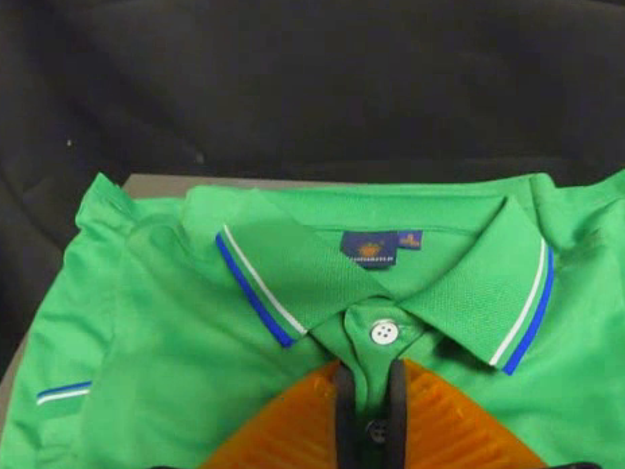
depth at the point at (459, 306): 16.1cm
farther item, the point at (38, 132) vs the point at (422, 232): the point at (38, 132)
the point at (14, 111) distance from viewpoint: 69.6cm
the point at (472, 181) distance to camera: 76.7cm
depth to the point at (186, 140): 77.2cm
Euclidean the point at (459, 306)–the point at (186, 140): 71.2cm
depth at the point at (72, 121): 75.8cm
